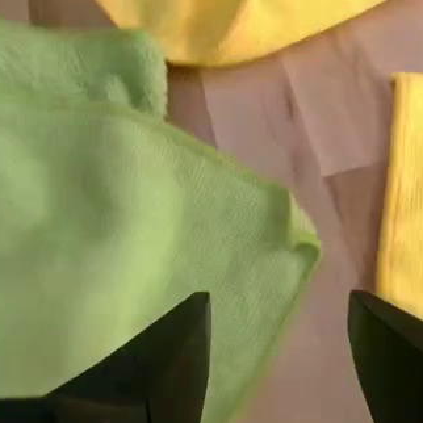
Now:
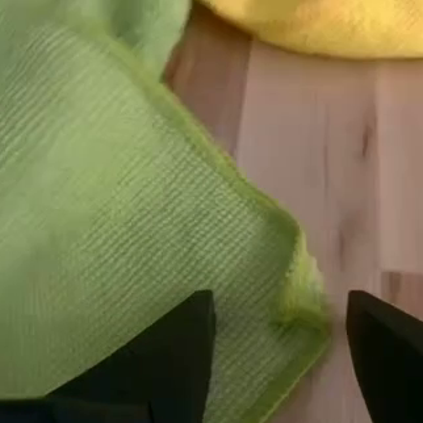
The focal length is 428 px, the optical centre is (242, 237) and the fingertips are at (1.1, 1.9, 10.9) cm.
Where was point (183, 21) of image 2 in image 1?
[164, 79]
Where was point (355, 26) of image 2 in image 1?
[258, 38]
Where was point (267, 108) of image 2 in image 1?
[224, 110]
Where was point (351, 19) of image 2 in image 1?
[254, 34]
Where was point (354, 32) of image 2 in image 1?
[258, 41]
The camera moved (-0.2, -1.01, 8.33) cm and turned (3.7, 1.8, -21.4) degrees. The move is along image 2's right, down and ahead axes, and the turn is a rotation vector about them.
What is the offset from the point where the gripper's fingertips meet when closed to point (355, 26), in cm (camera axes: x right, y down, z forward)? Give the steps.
Match in image 1: (258, 38)
Lens distortion: small
Without the rotation = (258, 38) rotated by (-3.7, -1.8, 21.4) degrees = (309, 87)
Shift in y = 87 - 26 = 61 px
Pixels from centre = 87 - 237 = -150 px
Depth = (focal length · move down - pixels from centre · move ahead) / shift = (428 · (-1.01) - (-150) · 8.33) / 61 = (-432.28 - (-1249.5)) / 61 = 817.22 / 61 = 13.4 cm
Right of the camera = (x - centre x) · depth / focal length = (355 - 242) · 13.4 / 428 = 3.5 cm
Down from the camera = (y - centre y) · depth / focal length = (26 - 237) · 13.4 / 428 = -6.6 cm
From the fingertips = (right, down, depth) - fingertips = (3.5, -6.6, 13.4) - (1.1, 1.9, 10.9) = (2.4, -8.5, 2.5) cm
Is that point where the fingertips would close? no
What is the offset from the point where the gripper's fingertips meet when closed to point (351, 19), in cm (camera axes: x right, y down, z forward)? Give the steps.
Match in image 1: (254, 34)
Lens distortion: small
Without the rotation = (254, 34) rotated by (-3.7, -1.8, 21.4) degrees = (307, 82)
Shift in y = 82 - 19 = 63 px
Pixels from centre = 82 - 237 = -155 px
Depth = (focal length · move down - pixels from centre · move ahead) / shift = (428 · (-1.01) - (-155) · 8.33) / 63 = (-432.28 - (-1291.15)) / 63 = 858.87 / 63 = 13.6 cm
Right of the camera = (x - centre x) · depth / focal length = (351 - 242) · 13.6 / 428 = 3.5 cm
Down from the camera = (y - centre y) · depth / focal length = (19 - 237) · 13.6 / 428 = -6.9 cm
From the fingertips = (right, down, depth) - fingertips = (3.5, -6.9, 13.6) - (1.1, 1.9, 10.9) = (2.4, -8.8, 2.7) cm
Is that point where the fingertips would close? no
